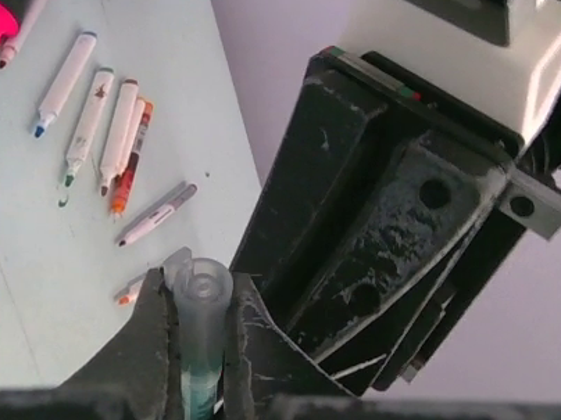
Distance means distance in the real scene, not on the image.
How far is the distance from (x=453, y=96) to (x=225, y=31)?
0.61 meters

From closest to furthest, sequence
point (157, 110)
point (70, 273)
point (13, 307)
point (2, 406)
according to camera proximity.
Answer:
point (2, 406) < point (13, 307) < point (70, 273) < point (157, 110)

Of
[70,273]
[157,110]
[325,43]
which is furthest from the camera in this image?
[325,43]

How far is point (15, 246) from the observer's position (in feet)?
1.04

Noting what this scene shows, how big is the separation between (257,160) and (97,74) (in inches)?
13.72

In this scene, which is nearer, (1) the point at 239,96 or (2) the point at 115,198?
(2) the point at 115,198

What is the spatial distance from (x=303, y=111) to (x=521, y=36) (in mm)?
53

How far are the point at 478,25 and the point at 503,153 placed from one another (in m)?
0.03

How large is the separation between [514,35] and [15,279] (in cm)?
27.3

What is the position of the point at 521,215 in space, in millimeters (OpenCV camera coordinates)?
(61, 1, 160)

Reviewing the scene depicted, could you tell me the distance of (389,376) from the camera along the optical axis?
0.19m

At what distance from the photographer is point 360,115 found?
0.15 m

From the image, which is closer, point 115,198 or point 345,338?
point 345,338

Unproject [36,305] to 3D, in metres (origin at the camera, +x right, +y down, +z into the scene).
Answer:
(-0.138, 0.054, 0.322)

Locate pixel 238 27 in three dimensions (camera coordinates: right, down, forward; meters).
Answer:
(-0.054, -0.223, 0.726)

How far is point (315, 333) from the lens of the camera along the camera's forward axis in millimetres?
166

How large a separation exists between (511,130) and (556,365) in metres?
0.64

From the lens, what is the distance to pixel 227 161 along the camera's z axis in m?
0.63

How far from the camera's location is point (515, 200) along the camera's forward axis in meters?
0.16

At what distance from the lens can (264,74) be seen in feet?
2.40

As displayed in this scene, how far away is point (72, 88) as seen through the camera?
0.39 metres

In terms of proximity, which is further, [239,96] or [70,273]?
[239,96]

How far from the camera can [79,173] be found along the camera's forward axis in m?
0.38
